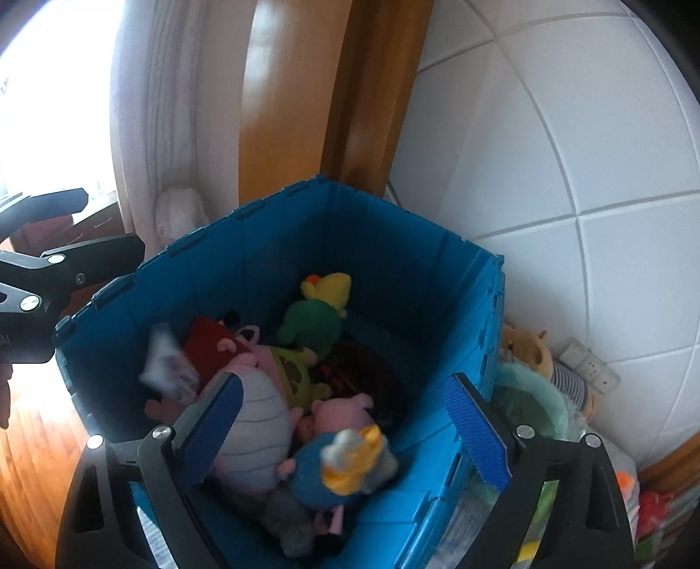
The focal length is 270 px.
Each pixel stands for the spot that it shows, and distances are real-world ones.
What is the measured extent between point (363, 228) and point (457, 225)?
0.752 feet

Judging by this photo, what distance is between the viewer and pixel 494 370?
25.4 centimetres

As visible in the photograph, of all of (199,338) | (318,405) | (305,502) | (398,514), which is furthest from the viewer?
(318,405)

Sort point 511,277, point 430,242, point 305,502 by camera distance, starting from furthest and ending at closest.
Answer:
point 511,277 → point 430,242 → point 305,502

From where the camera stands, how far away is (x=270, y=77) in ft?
1.460

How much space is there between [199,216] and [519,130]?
1.121 meters

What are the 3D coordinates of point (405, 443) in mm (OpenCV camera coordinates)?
(73, 179, 294)

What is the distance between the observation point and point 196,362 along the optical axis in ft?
1.047

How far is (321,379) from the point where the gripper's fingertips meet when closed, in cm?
37.3

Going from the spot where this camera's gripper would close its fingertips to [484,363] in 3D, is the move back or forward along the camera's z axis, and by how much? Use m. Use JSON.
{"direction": "forward", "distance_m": 0.117}

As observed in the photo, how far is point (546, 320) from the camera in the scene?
1.779 feet

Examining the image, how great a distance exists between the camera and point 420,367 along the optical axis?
1.763 ft

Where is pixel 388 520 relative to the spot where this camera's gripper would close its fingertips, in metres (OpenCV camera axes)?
(0.035, 0.157, 0.045)

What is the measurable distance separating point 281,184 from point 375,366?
0.483 m

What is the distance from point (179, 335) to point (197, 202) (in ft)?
2.833

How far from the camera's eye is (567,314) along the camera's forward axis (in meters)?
0.499

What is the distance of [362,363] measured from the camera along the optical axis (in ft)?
1.439

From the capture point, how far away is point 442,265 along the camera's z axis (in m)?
0.497

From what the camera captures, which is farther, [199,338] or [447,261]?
[447,261]

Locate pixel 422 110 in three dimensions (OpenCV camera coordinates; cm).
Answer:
(16.6, -41.1, 46.8)

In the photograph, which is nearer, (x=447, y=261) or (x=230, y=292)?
(x=230, y=292)

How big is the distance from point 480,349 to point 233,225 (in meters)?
0.365

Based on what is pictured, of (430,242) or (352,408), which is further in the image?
(430,242)

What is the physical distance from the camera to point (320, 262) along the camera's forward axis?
632mm

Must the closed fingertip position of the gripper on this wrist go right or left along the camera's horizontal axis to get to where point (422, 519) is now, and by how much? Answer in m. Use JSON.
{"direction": "right", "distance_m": 0.053}

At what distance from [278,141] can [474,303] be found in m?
0.548

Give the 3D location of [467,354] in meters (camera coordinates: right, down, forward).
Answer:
(0.145, 0.067, 0.295)
